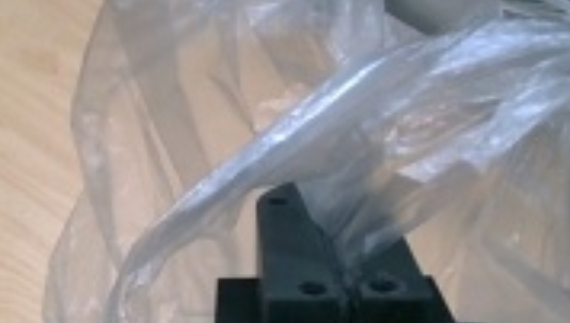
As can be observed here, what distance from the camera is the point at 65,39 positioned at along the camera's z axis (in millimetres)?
536

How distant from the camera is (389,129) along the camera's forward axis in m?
0.12

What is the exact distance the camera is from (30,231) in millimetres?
399

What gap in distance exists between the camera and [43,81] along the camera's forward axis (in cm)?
49.8

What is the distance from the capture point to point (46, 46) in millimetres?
529

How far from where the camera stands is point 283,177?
0.12 m

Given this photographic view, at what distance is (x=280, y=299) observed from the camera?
7.8cm

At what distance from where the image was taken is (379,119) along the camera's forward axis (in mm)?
119
